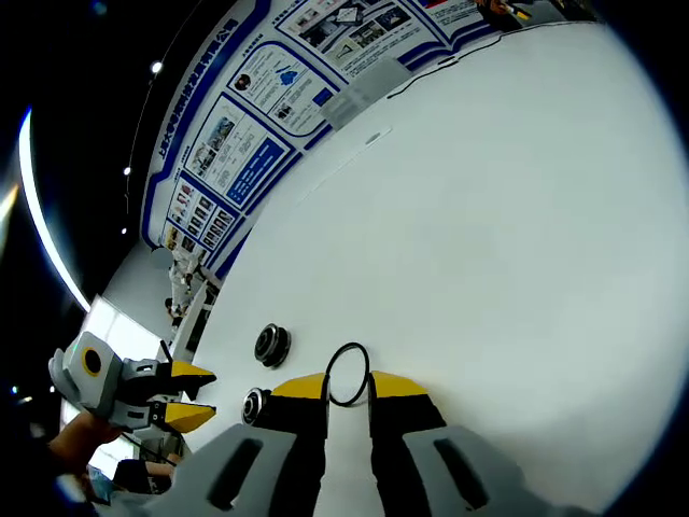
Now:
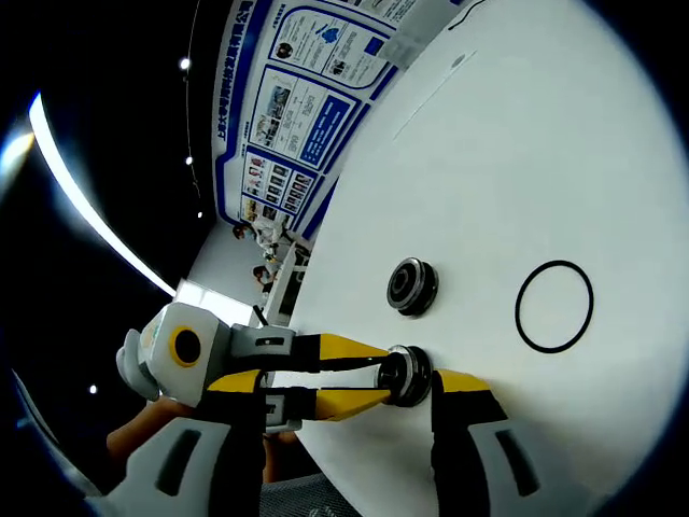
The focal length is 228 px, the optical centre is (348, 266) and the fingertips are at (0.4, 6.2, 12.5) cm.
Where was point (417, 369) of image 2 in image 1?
[263, 404]
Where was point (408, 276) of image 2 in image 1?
[267, 338]
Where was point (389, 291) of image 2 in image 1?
[255, 346]
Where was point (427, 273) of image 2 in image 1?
[281, 337]
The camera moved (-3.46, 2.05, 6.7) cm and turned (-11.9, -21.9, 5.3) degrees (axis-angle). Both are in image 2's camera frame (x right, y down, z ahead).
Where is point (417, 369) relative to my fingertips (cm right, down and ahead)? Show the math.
In image 1: (263, 404)
Lens distortion: too large to triangulate
Estimated depth ≈ 12.2 cm
Right of the camera ≈ 4.1 cm
Down from the camera ≈ 6.1 cm
From the fingertips = (right, down, depth) - fingertips = (4.1, 6.1, 12.2) - (0.4, 6.2, 12.5) = (3.7, -0.1, -0.3) cm
Is that point where the fingertips would close? maybe
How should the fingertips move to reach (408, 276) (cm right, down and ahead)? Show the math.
In image 1: (267, 338)
Lens distortion: too large to triangulate
Estimated depth ≈ 16.2 cm
Right of the camera = (x - centre x) · depth / focal length = (408 - 348) · 16.2 / 228 = 4.3 cm
Down from the camera = (y - centre y) · depth / focal length = (276 - 266) · 16.2 / 228 = 0.7 cm
From the fingertips = (right, down, depth) - fingertips = (4.3, 0.7, 16.2) - (0.4, 6.2, 12.5) = (3.9, -5.5, 3.7) cm
Is that point where the fingertips would close? no
